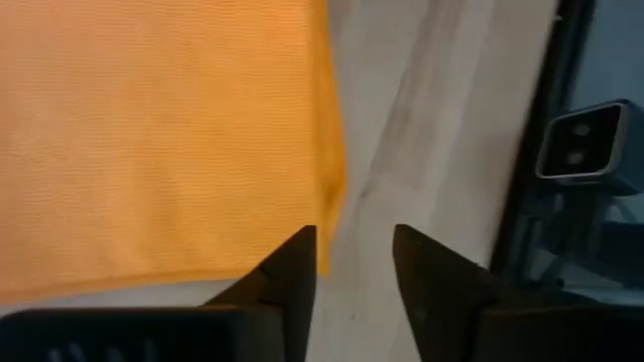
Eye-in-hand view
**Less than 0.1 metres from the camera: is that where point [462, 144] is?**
no

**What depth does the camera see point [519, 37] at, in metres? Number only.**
0.229

